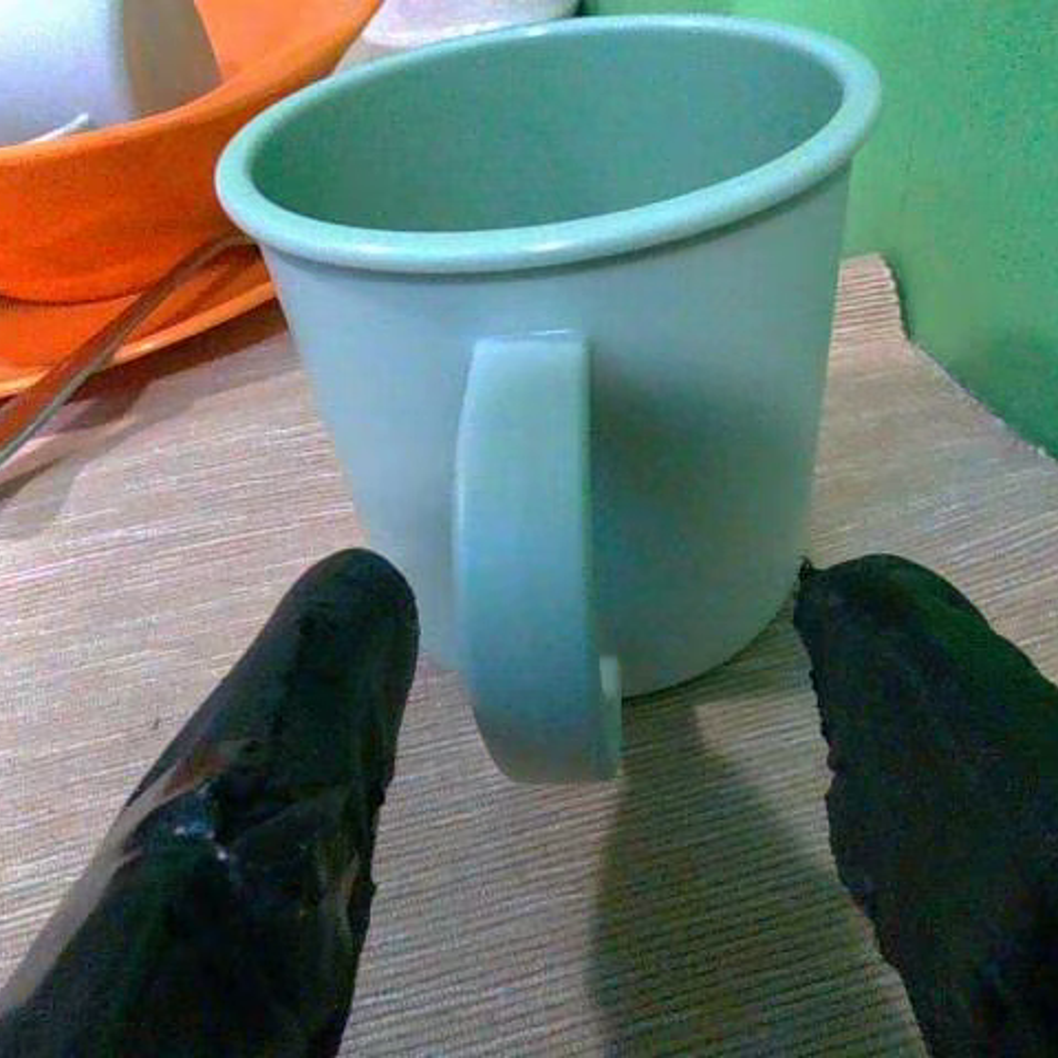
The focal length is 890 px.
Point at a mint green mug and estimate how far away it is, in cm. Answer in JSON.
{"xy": [549, 241], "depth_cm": 8.7}
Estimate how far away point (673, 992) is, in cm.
10.3
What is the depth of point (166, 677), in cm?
14.8
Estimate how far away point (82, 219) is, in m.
0.219
